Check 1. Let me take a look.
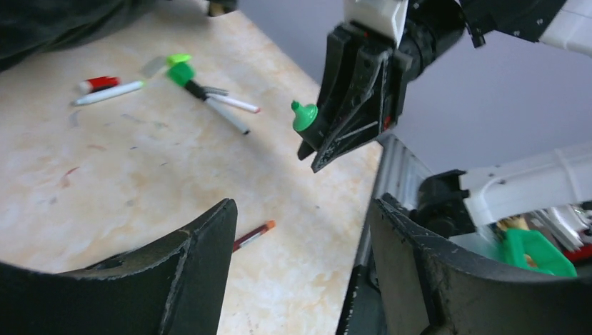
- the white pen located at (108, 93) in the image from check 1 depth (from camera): 335 millimetres
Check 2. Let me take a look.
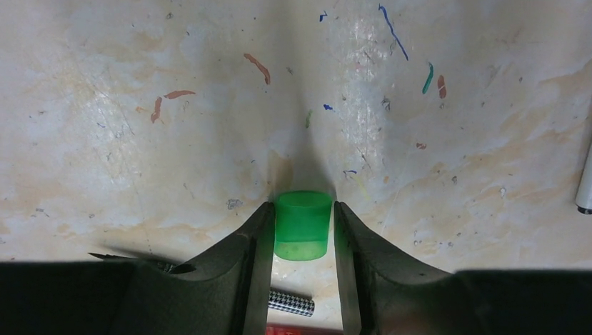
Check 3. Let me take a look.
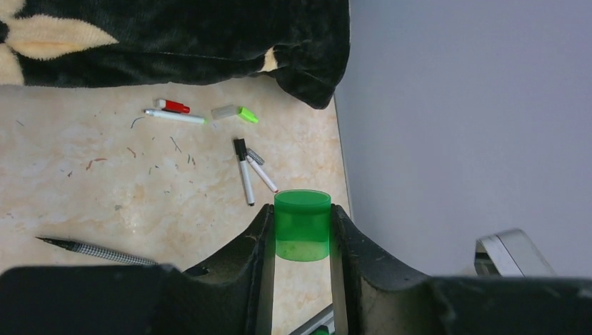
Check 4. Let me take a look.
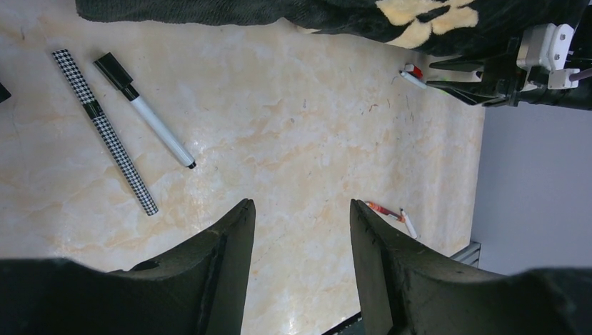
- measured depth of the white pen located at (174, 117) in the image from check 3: 400 millimetres
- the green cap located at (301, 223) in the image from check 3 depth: 133 millimetres
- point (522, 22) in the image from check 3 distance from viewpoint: 498 millimetres
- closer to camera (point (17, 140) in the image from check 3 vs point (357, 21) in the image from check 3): Point (17, 140) in the image from check 3
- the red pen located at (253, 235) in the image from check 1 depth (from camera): 350 millimetres
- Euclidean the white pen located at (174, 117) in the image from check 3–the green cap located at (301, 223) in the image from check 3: 323 millimetres
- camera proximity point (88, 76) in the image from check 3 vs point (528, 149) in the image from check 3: Point (88, 76) in the image from check 3
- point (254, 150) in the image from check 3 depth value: 501 millimetres
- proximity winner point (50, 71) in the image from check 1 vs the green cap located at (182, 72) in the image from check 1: Point (50, 71) in the image from check 1
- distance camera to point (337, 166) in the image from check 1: 536 millimetres
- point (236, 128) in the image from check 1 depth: 435 millimetres
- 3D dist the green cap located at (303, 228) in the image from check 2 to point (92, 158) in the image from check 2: 98 millimetres
